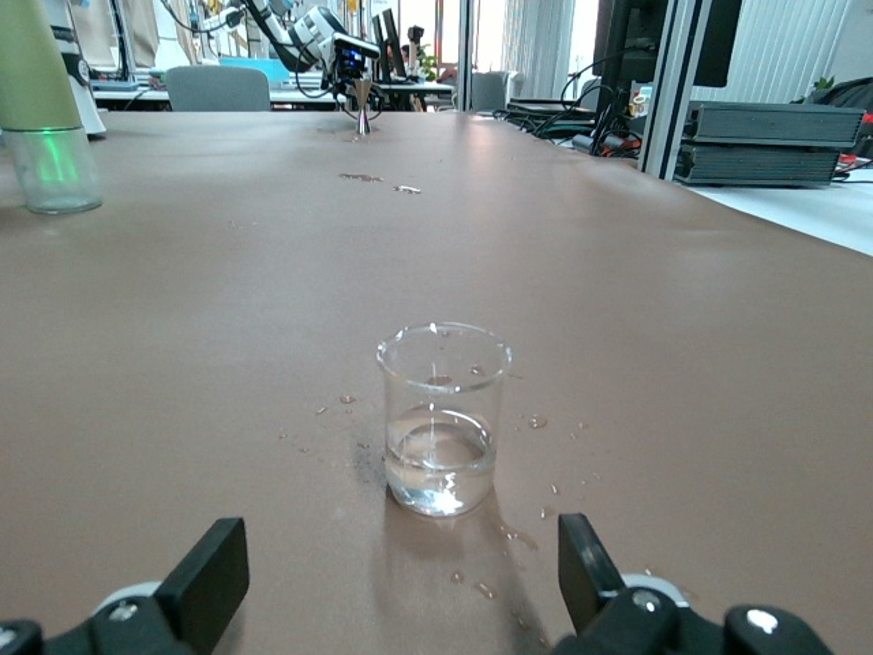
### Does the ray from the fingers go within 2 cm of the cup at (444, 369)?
No.

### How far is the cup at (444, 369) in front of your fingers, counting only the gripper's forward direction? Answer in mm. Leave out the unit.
74

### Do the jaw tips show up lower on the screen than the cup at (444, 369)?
Yes.

